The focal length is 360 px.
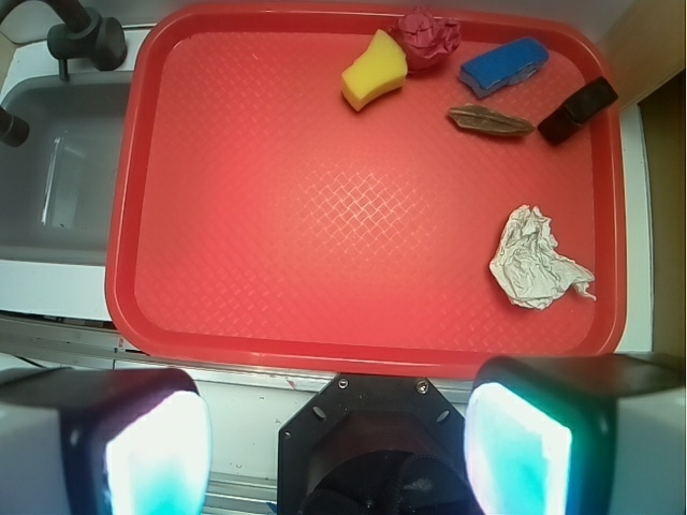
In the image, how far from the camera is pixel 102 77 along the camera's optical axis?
311 millimetres

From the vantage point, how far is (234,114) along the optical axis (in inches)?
11.46

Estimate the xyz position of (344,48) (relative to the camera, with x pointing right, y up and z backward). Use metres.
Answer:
(0.015, 0.182, -0.294)

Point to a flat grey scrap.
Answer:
(491, 120)

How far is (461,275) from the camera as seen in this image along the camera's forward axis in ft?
0.895

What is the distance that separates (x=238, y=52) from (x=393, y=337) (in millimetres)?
271

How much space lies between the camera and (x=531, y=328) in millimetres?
267

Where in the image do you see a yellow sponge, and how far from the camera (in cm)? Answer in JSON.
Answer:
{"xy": [375, 72], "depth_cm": 26.9}

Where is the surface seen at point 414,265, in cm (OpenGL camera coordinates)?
(6.9, -0.2, -27.4)

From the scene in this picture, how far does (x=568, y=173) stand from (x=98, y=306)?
407 millimetres

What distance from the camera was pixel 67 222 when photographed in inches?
11.86

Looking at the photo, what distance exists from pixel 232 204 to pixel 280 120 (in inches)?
3.14

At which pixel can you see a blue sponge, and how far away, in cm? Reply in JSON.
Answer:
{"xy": [503, 64], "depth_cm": 27.5}

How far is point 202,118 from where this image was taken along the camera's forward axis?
292mm

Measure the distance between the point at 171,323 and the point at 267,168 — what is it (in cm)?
14.5

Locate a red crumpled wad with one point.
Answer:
[428, 37]

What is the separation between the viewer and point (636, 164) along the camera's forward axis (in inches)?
11.12

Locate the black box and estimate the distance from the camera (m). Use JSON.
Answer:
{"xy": [579, 111], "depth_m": 0.241}

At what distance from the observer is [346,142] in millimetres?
286
